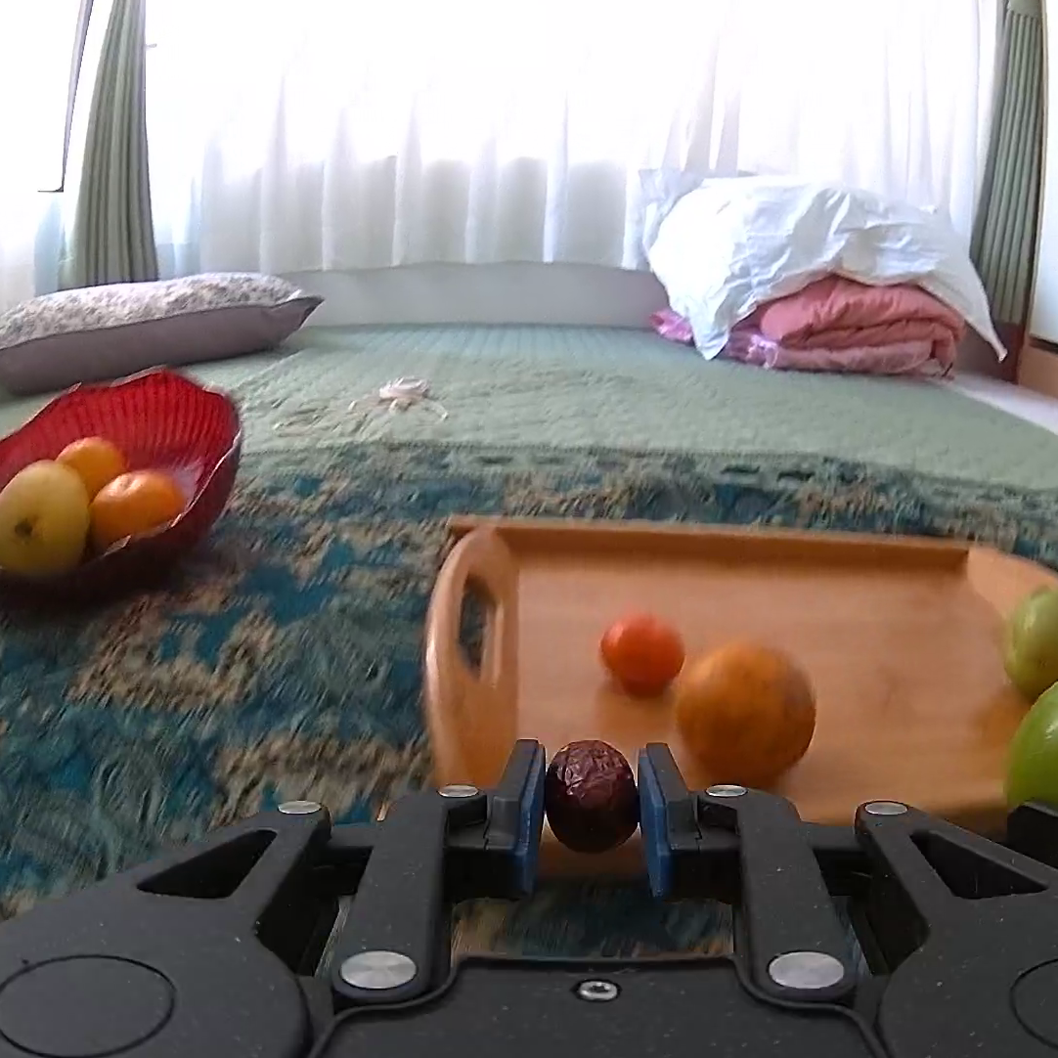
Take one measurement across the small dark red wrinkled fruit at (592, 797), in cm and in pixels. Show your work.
True span ≈ 2.2 cm
Endpoints: (592, 739), (592, 854)
Span in pixels = 854 - 739 = 115 px
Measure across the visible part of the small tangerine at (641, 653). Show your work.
True span ≈ 3.4 cm
Endpoints: (615, 683), (669, 624)
Span in pixels = √((669 - 615)² + (683 - 624)²) = 80 px
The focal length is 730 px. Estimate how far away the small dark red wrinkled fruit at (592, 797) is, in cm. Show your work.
Distance from the camera = focal length × true span / span in pixels = 730 × 2.2 / 115 = 14.0 cm
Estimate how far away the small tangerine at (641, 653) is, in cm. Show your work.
Distance from the camera = focal length × true span / span in pixels = 730 × 3.4 / 80 = 31.0 cm
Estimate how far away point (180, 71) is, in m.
1.205
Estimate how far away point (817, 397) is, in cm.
110.9
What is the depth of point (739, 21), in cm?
134.5
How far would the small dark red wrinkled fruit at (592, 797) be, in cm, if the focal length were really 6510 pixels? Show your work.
Distance from the camera = focal length × true span / span in pixels = 6510 × 2.2 / 115 = 124.5 cm
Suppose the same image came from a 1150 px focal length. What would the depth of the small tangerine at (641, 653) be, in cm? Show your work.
Distance from the camera = focal length × true span / span in pixels = 1150 × 3.4 / 80 = 48.9 cm
